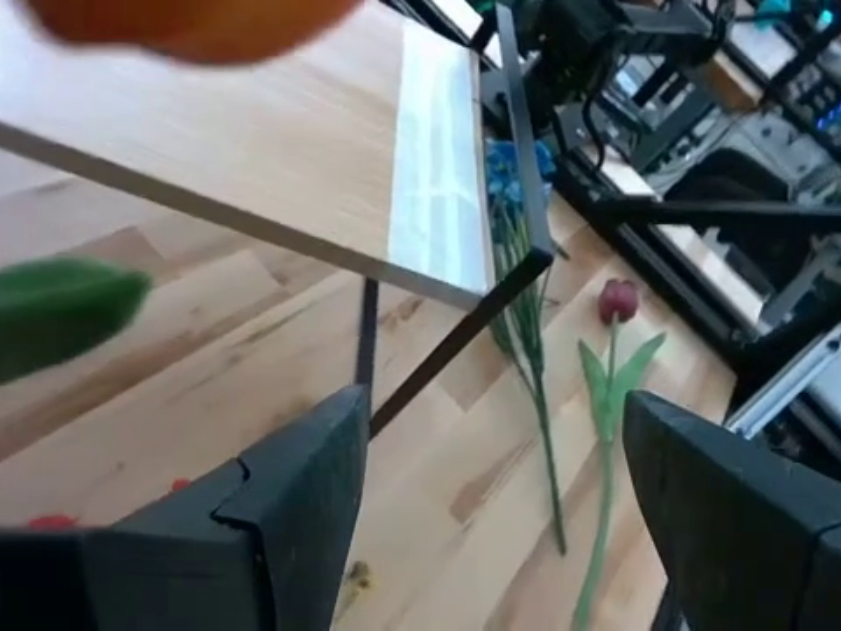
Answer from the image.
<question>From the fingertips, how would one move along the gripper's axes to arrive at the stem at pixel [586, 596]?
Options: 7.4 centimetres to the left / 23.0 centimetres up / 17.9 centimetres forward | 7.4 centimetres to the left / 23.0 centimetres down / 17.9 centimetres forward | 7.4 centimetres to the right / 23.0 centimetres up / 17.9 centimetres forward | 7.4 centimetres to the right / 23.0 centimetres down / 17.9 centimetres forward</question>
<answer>7.4 centimetres to the right / 23.0 centimetres down / 17.9 centimetres forward</answer>
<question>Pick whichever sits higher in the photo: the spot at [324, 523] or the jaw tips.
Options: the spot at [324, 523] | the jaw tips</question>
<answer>the jaw tips</answer>
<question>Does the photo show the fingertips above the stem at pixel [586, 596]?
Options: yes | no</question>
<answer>yes</answer>
